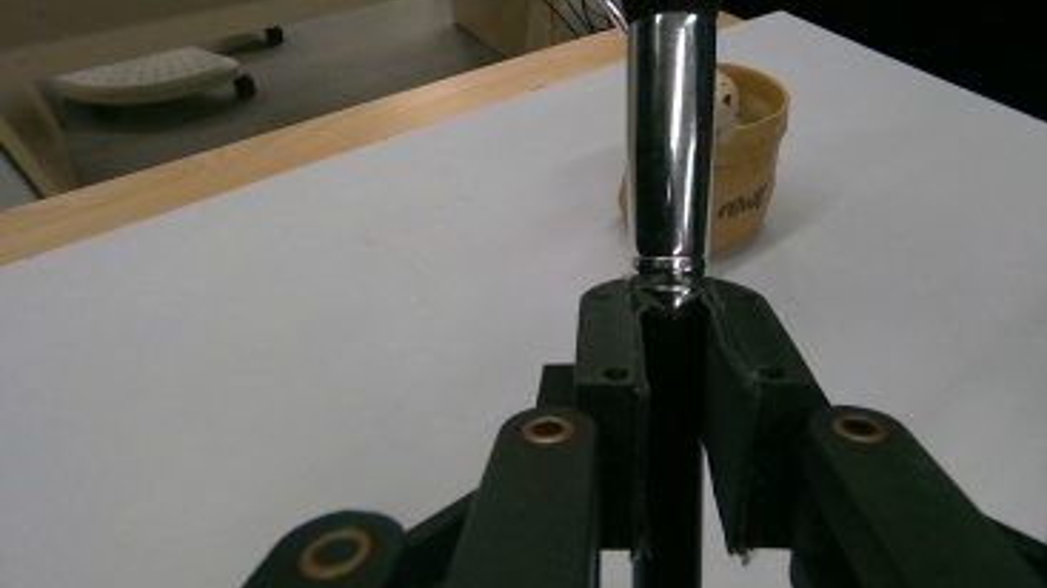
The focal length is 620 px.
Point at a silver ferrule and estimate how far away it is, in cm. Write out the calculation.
Position in the image: (674, 61)
Edges: (671, 12), (671, 278)
Apparent span = 278 - 12 = 266 px
Physical span: about 3.5 cm
Depth = focal length * physical span / apparent span = 620 * 3.5 / 266 = 8.2 cm
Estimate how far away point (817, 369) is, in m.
0.28
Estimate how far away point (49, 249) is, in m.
0.36
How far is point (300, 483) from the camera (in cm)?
24.1
